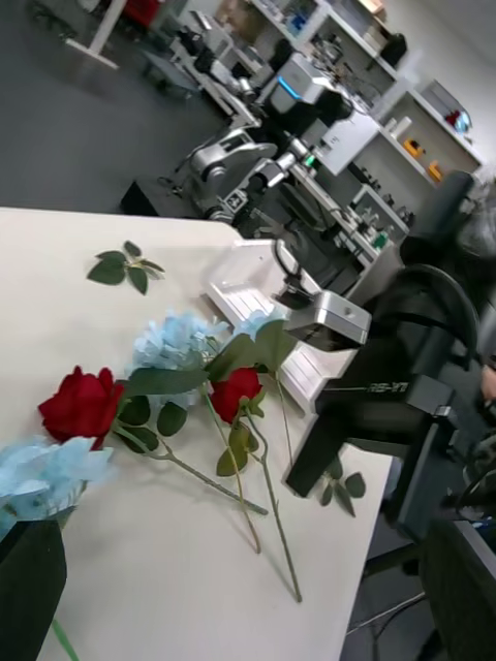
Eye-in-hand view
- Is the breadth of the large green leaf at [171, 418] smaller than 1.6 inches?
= yes
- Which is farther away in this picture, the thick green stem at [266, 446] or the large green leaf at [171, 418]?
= thick green stem
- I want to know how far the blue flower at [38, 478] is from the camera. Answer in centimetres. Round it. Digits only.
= 26
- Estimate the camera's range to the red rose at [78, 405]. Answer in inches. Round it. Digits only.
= 15
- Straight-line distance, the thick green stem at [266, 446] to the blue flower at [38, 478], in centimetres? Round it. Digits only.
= 40
